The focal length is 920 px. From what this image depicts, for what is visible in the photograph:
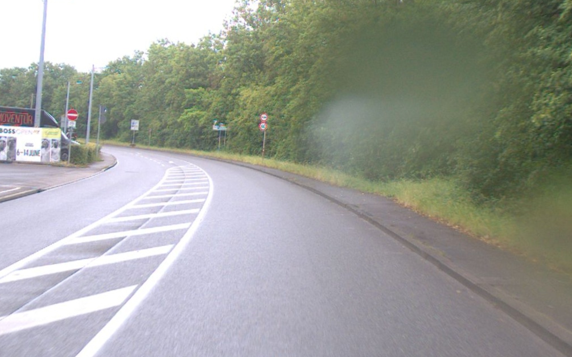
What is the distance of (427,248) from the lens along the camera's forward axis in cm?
1352

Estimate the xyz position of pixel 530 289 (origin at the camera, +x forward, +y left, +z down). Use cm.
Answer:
(984, -262, 114)

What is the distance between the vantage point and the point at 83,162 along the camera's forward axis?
52.2 meters

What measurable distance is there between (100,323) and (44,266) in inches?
147

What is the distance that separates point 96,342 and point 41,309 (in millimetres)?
1622

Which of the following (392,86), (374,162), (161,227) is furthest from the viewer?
(374,162)

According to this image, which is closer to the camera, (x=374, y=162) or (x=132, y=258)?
(x=132, y=258)

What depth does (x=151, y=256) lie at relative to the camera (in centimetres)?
1309

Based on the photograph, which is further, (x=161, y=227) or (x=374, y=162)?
(x=374, y=162)

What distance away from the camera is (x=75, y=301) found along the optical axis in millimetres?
9267

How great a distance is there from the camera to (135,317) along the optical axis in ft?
27.6

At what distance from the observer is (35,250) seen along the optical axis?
13.7 m

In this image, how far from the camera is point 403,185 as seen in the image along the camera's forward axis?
2845 centimetres

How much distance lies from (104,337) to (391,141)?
80.2 feet

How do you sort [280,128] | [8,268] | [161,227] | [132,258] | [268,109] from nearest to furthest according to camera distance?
1. [8,268]
2. [132,258]
3. [161,227]
4. [280,128]
5. [268,109]

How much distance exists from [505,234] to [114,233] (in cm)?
677

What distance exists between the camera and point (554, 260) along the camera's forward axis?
1205 cm

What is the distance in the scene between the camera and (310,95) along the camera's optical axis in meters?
55.3

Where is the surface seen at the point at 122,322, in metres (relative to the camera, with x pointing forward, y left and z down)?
(8.17, 1.44, 1.20)

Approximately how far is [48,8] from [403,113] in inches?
1084

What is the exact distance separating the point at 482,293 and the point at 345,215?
1156 centimetres

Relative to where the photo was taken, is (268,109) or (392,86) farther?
(268,109)

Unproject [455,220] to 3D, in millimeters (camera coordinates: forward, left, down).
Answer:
(18125, -3352, 796)
